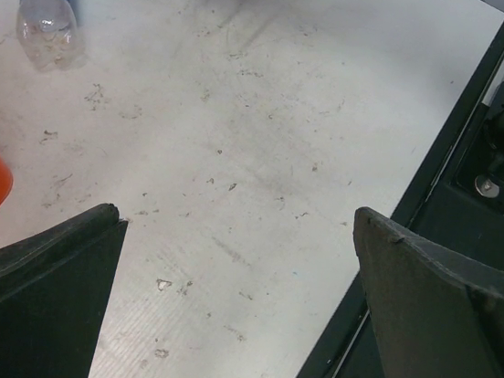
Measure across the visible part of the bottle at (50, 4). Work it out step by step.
True span ≈ 5.5 cm
Endpoints: (19, 10), (69, 2)
Apparent span = √((69 - 19)² + (10 - 2)²) = 51 px
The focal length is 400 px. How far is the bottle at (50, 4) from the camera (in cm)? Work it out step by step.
Depth = focal length · true span / apparent span = 400 · 5.5 / 51 = 43.1 cm
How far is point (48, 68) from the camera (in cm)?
46.8
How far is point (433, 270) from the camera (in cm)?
8.4
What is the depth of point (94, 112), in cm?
44.7
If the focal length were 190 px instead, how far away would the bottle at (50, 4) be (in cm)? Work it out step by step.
Depth = focal length · true span / apparent span = 190 · 5.5 / 51 = 20.5 cm
